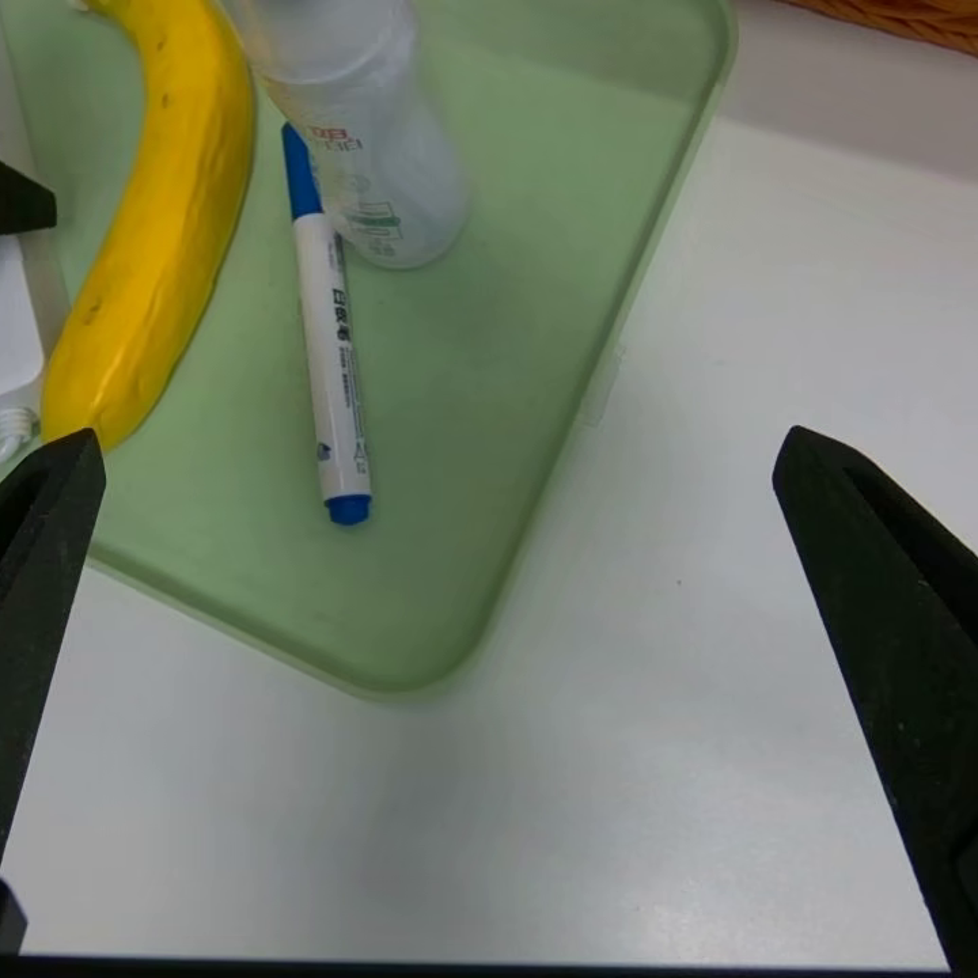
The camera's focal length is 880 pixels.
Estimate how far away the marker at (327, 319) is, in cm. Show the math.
True size ≈ 12.5 cm
Edges: (311, 167), (349, 524)
Apparent size = √((349 - 311)² + (524 - 167)²) = 359 px
Depth = focal length · true size / apparent size = 880 · 12.5 / 359 = 30.6 cm
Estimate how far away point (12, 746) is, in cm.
8.8
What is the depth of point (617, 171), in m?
0.299
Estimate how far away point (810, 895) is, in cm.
25.2
